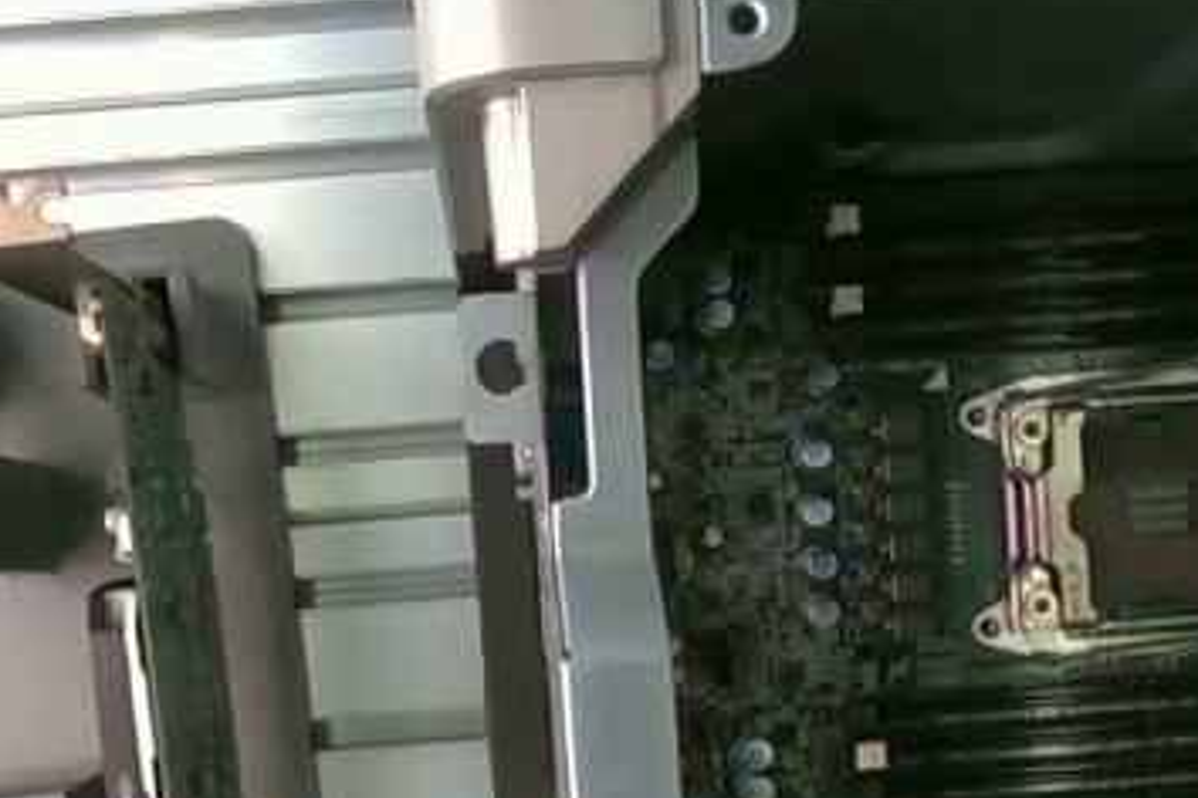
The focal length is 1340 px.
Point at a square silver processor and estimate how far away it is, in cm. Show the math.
Position in the image: (1159, 488)
Endpoints: (1148, 373), (1162, 647)
Size in pixels = √((1162 - 1148)² + (647 - 373)²) = 274 px
Actual size ≈ 7.3 cm
Depth = focal length × actual size / size in pixels = 1340 × 7.3 / 274 = 35.7 cm
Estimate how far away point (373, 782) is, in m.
0.371
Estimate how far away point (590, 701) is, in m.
0.204
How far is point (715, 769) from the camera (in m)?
0.354
